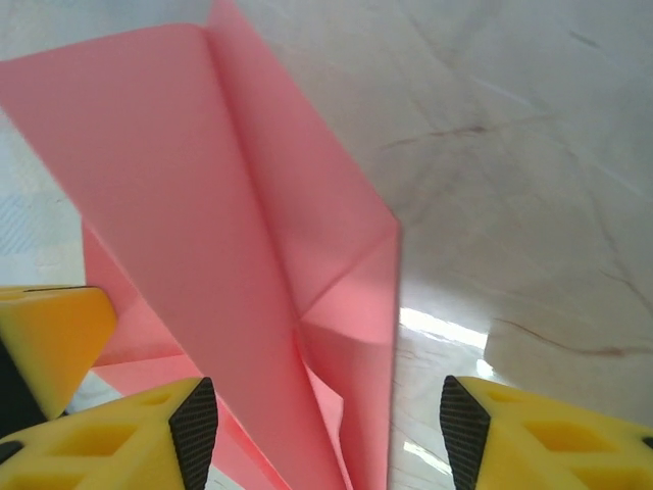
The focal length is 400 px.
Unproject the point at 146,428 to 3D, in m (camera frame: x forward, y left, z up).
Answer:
(0.067, 0.030, -0.031)

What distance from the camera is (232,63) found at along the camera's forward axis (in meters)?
0.132

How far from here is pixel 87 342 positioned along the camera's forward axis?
12.4 cm

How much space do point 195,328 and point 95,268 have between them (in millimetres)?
49

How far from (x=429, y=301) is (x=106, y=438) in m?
0.078

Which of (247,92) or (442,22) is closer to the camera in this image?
(442,22)

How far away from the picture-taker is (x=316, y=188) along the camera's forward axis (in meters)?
0.122

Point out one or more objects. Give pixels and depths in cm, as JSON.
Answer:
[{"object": "plane", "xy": [204, 174], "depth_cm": 12.2}]

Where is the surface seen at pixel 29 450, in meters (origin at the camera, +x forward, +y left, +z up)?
(0.061, 0.045, -0.031)

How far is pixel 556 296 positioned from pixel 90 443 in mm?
96

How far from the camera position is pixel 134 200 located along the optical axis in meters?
0.105

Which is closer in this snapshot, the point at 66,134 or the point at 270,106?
the point at 66,134

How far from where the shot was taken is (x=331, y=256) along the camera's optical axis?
12.5 cm

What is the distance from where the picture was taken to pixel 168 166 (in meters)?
0.113

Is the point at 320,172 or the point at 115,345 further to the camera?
the point at 115,345

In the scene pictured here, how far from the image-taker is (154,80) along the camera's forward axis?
0.113m

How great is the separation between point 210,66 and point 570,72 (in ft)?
0.339

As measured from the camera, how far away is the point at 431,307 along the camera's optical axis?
4.21 inches
